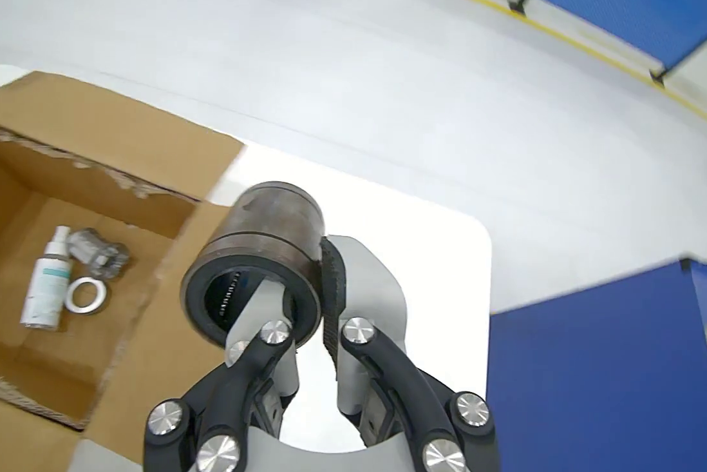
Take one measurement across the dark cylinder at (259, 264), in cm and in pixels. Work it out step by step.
Real size ≈ 4.3 cm
Edges: (195, 262), (319, 267)
Size in the image = √((319 - 195)² + (267 - 262)²) = 124 px
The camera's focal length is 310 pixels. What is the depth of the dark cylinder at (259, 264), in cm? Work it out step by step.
Depth = focal length × real size / size in the image = 310 × 4.3 / 124 = 10.8 cm
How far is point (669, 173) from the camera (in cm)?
204.5
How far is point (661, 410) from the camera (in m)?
0.462
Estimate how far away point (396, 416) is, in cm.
7.2
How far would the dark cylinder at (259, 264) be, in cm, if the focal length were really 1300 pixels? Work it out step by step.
Depth = focal length × real size / size in the image = 1300 × 4.3 / 124 = 45.1 cm
